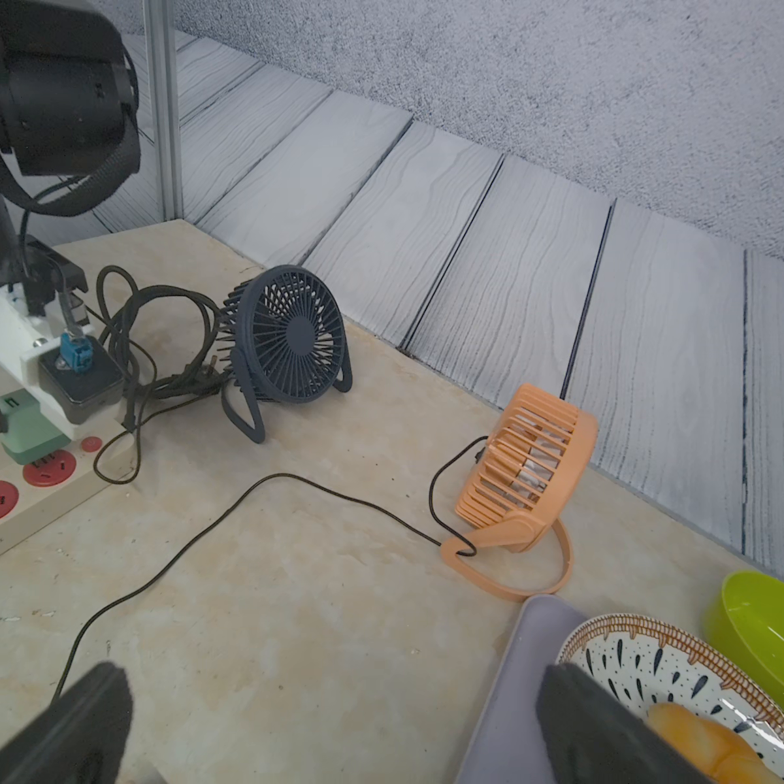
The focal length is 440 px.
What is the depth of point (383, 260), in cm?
59.0
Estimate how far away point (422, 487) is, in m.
0.45
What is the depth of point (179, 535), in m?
0.36
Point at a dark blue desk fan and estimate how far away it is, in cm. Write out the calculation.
Pixel: (285, 334)
Edges: (238, 285), (308, 402)
Size in the image = √((308 - 238)² + (402 - 285)²) = 136 px
True size ≈ 12.3 cm
Depth = focal length · true size / size in the image = 440 · 12.3 / 136 = 39.8 cm
